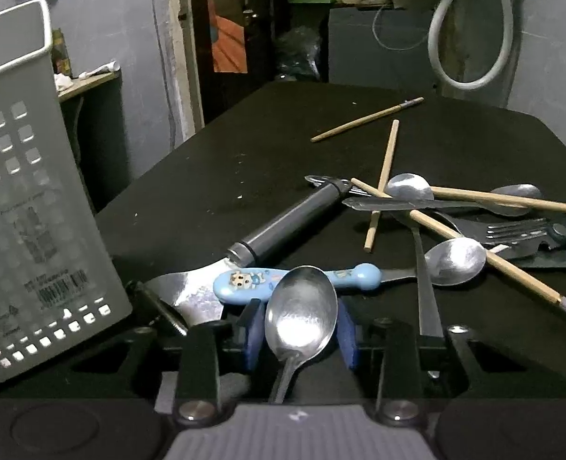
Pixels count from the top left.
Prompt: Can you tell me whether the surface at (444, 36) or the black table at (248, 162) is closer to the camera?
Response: The black table at (248, 162) is closest.

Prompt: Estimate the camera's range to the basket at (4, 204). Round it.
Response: Roughly 11 cm.

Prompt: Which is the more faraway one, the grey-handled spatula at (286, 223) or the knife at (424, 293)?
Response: The grey-handled spatula is farther.

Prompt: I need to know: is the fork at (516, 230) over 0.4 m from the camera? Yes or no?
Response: no

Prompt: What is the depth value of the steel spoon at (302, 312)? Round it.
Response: Depth: 15 cm.

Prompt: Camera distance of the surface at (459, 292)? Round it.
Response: Somewhere near 18 cm.

